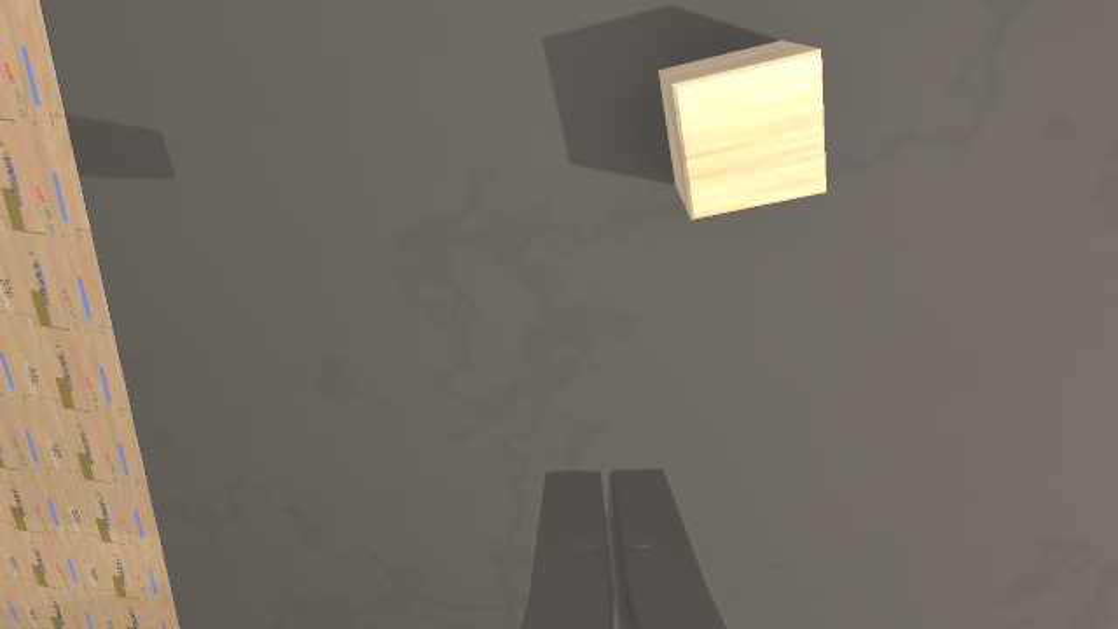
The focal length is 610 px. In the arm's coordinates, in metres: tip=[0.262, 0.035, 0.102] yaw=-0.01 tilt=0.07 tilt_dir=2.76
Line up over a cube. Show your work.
Cube: pixel (746, 128)
Going straight down, the gripper lands at: (597, 229)
Gap right in the picture ≈ 0.038 m
Gap up in the picture ≈ 0.040 m
Picture right, in the arm's axes = (cos(yaw), sin(yaw)) = (cos(-0.01), sin(-0.01)) = (1.000, -0.010)
Picture up, in the arm's axes = (-sin(yaw), cos(yaw)) = (0.010, 1.000)
Move = gap right * picture right + gap up * picture up = 0.038 * (1.000, -0.010) + 0.040 * (0.010, 1.000) = (0.038, 0.040) m
Goal = tip + move = (0.262, 0.035) + (0.038, 0.040) = (0.300, 0.075) m
Distance to move = sqrt(0.038^2 + 0.040^2) = 0.055 m
Lined up before moving (within 0.02 m)? 0.055 >= 0.02, so no
